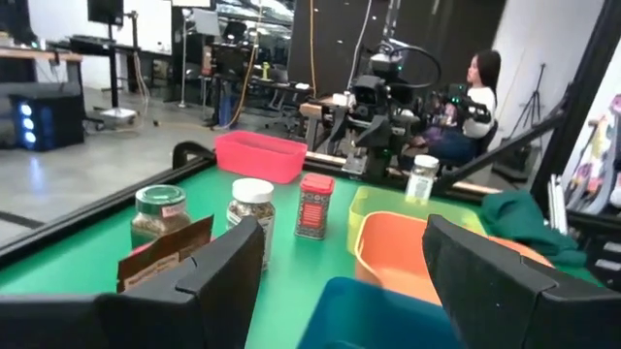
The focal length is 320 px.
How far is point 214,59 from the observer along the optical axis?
355.6 centimetres

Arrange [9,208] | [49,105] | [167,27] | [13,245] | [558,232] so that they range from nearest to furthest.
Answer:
[13,245] < [558,232] < [9,208] < [49,105] < [167,27]

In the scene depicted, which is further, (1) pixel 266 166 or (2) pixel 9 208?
(2) pixel 9 208

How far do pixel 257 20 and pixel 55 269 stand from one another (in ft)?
13.215

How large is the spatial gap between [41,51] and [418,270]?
4011 millimetres

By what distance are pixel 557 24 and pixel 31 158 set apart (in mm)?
5564

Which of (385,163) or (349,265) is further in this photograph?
(385,163)

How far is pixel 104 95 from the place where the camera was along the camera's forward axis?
4.457 m

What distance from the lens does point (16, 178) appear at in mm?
2404

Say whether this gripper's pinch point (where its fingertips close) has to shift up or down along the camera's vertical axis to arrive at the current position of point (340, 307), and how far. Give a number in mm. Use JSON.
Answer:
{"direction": "down", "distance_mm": 109}

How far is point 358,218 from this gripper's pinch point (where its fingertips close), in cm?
32.7

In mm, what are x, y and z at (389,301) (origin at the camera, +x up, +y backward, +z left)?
(-116, -291, -71)

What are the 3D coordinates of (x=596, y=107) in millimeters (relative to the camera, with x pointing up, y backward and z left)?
(140, -620, -565)

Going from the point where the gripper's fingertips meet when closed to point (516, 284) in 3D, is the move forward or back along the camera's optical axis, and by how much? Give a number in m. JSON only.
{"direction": "back", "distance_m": 0.048}

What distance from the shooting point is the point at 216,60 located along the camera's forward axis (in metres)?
3.556

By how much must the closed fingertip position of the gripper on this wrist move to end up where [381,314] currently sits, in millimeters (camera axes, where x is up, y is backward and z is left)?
(-111, -186, -55)

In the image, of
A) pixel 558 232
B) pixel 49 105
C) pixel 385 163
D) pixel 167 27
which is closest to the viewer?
pixel 558 232

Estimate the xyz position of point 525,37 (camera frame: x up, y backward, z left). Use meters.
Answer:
(1.628, -3.605, -2.462)

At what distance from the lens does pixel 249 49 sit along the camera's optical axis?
345.9cm

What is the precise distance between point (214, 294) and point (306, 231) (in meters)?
0.425

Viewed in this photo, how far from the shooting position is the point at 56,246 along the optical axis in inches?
14.95

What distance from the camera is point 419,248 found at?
16.29 inches

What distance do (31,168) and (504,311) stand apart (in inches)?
139.07

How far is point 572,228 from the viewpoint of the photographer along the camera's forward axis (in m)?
0.676

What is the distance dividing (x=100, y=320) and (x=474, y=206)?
831mm

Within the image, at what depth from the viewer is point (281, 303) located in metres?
0.339
